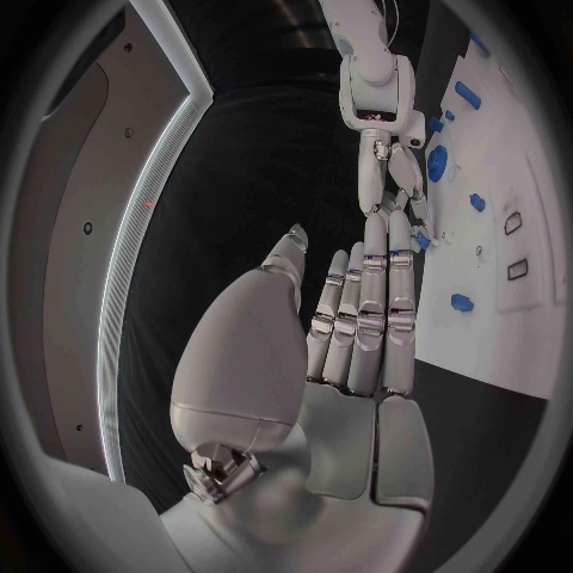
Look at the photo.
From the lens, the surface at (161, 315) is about 76.3 cm away.
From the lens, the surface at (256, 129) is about 86.2 cm away.
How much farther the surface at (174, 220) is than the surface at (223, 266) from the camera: 14.7 cm.
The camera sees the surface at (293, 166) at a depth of 74.8 cm.
